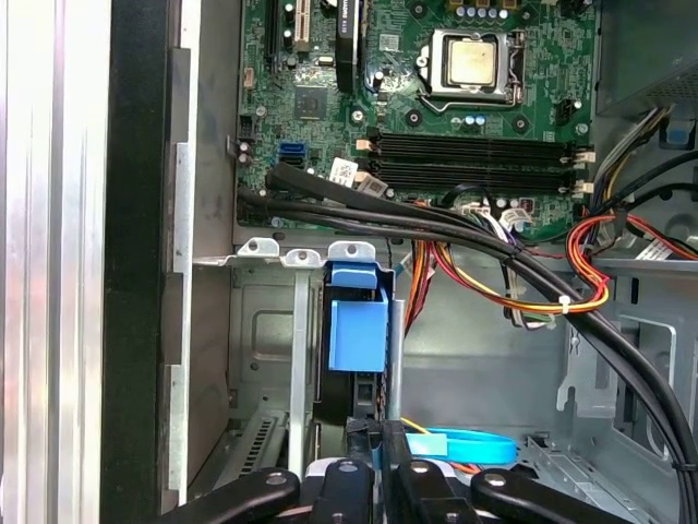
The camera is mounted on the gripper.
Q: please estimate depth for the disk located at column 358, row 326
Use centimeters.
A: 15.9 cm
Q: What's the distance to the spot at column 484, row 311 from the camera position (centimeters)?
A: 32.0 cm
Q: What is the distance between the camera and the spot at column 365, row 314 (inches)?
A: 6.3 in
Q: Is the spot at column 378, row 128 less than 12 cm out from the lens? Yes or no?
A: No
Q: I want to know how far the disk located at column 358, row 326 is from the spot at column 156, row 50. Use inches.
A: 4.5 in
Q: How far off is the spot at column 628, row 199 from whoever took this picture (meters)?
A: 0.294 m
